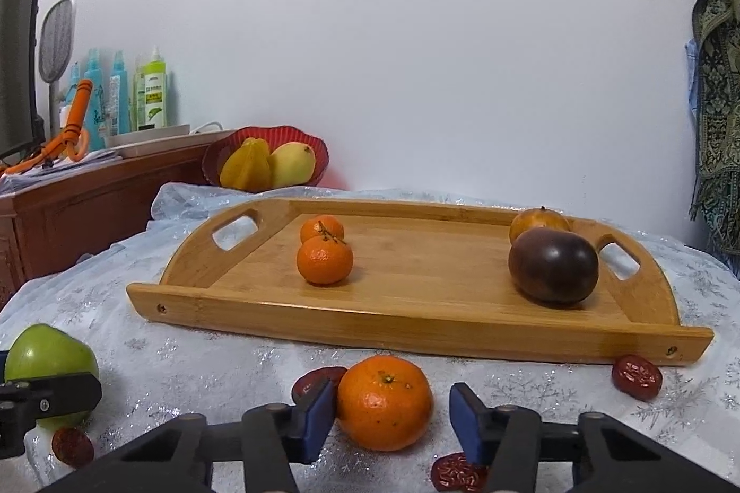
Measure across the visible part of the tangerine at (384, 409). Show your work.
True span ~ 4.1 cm
Edge pixels: (383, 451), (386, 355)
Apparent span = sqrt((386 - 383)**2 + (451 - 355)**2) = 96 px
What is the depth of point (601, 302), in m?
0.260
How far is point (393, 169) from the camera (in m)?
0.736
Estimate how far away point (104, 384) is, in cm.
18.4
